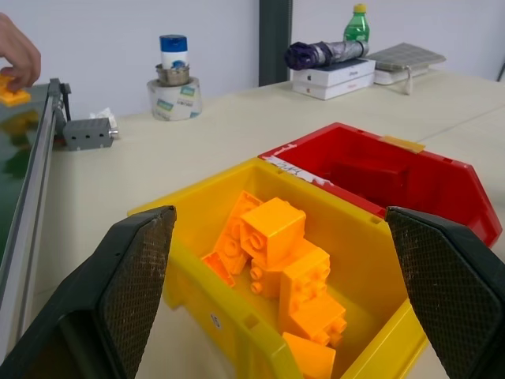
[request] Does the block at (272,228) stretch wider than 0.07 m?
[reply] no
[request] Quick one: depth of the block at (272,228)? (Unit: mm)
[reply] About 215 mm from the camera.
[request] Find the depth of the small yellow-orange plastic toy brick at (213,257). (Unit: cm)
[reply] Maybe 24.6 cm.
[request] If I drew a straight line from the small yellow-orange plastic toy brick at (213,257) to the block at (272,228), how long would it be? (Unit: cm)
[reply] About 6.0 cm apart.
